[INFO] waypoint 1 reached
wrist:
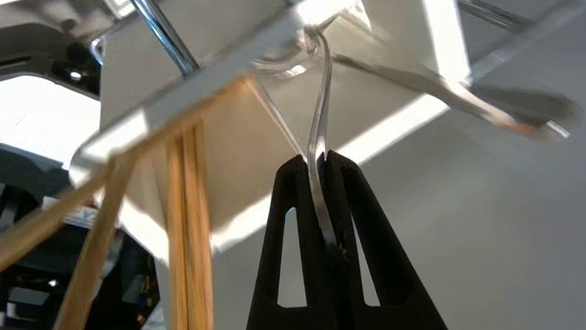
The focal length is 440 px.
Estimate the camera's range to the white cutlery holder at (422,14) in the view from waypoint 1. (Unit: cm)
Approx. 17.7 cm.
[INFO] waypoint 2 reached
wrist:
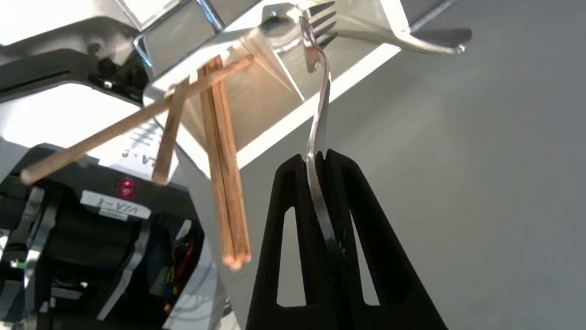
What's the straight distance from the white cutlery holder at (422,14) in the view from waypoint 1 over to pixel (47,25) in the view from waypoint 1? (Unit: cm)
Approx. 63.0 cm.
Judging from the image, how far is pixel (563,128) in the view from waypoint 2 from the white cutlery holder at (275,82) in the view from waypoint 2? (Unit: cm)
Approx. 17.3 cm.
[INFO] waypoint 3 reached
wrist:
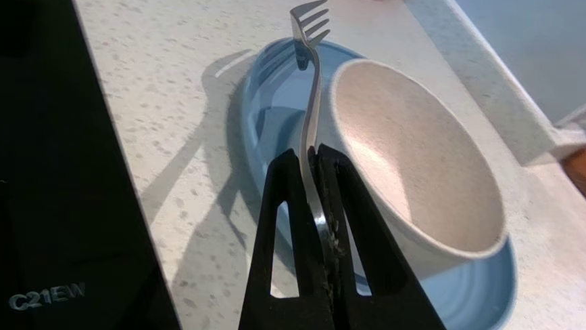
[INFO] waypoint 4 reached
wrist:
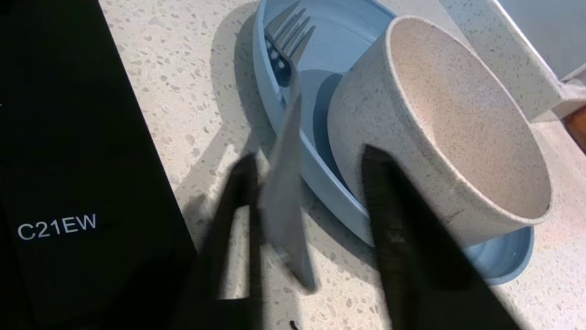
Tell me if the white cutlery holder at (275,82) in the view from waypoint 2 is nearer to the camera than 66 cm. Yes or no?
Yes.
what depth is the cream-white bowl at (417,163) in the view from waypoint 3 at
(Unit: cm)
Approx. 27.3 cm.
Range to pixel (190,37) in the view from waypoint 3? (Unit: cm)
Approx. 25.6 cm.
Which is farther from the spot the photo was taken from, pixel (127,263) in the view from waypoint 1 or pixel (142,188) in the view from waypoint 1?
Pixel (127,263) in the view from waypoint 1.
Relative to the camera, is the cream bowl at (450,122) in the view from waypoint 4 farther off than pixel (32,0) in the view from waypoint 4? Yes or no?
Yes.
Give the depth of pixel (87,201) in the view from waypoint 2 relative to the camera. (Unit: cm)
Approx. 60.9 cm.
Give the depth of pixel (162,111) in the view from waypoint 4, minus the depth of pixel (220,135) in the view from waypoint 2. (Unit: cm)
-10.3 cm.
